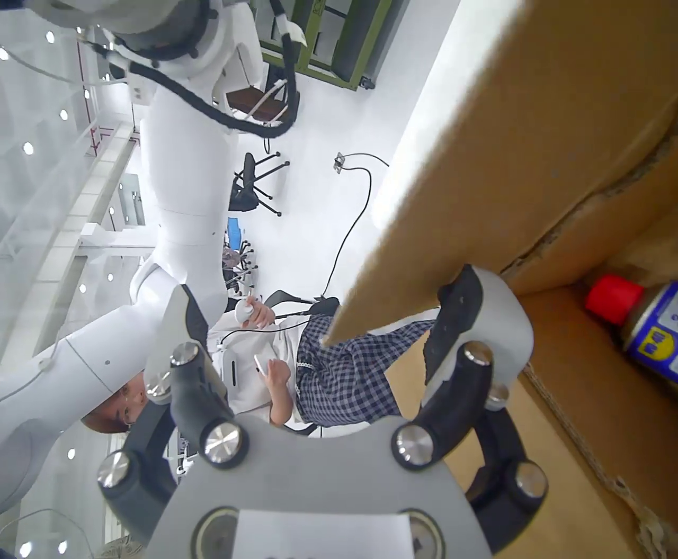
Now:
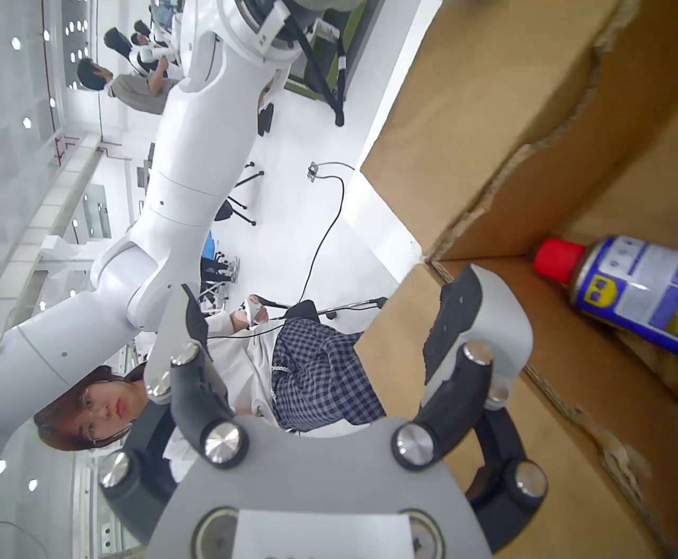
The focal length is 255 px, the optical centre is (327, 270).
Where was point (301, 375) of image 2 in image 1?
[325, 374]
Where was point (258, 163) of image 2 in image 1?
[283, 153]
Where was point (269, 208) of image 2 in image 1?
[294, 199]
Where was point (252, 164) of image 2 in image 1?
[278, 154]
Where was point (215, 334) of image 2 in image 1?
[238, 327]
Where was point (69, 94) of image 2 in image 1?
[102, 86]
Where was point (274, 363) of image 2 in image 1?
[299, 359]
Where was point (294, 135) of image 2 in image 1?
[320, 125]
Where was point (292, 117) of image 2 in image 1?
[319, 106]
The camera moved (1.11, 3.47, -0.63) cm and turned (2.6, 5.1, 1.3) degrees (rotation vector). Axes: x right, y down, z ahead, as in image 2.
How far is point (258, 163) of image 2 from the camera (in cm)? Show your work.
Same point in image 1: (283, 153)
Lens distortion: small
With the camera's turn undone = (283, 153) rotated by (-2.6, -5.1, -1.3) degrees = (258, 166)
Shift in y = 166 - 163 = 3 px, too small to triangulate
Depth ≈ 279.5 cm
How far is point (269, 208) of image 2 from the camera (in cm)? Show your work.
Same point in image 1: (294, 199)
Lens distortion: small
With the camera's turn undone = (294, 199) rotated by (-2.6, -5.1, -1.3) degrees = (270, 211)
Shift in y = 211 - 208 = 3 px, too small to triangulate
Depth ≈ 255.9 cm
